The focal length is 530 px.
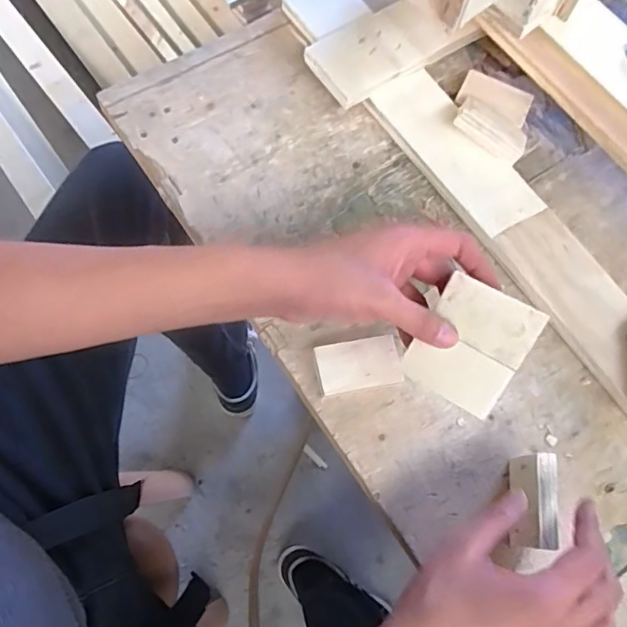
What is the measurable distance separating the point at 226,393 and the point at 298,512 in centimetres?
32.0

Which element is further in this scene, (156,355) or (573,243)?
(156,355)

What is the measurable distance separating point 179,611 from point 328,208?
442 mm

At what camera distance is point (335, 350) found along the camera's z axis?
1.576ft

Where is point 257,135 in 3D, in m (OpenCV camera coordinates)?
(-0.064, -0.193, 0.608)

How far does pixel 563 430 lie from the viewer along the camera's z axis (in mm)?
482

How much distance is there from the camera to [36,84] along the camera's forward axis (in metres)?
1.415

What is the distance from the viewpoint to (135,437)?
1.184 metres

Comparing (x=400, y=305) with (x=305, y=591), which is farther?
(x=305, y=591)

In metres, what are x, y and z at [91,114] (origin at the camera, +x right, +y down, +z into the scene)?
(-0.580, -0.509, 1.411)

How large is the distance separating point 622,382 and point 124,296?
43.5cm

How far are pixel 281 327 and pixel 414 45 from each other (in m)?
0.355

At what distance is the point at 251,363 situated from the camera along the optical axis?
1168mm

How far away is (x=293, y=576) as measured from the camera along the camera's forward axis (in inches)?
39.46

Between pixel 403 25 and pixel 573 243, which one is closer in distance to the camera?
pixel 573 243

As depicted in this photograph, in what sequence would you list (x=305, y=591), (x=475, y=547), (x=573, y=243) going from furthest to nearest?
(x=305, y=591) > (x=573, y=243) > (x=475, y=547)

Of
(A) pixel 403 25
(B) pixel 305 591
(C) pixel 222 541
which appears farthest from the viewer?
(C) pixel 222 541

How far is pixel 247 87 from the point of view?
2.095ft

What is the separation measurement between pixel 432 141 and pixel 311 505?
2.779 feet

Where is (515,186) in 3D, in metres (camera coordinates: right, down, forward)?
(0.205, -0.126, 0.566)

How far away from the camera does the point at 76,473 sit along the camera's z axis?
1.594 feet

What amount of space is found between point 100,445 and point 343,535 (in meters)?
0.739

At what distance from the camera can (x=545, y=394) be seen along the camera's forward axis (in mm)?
493
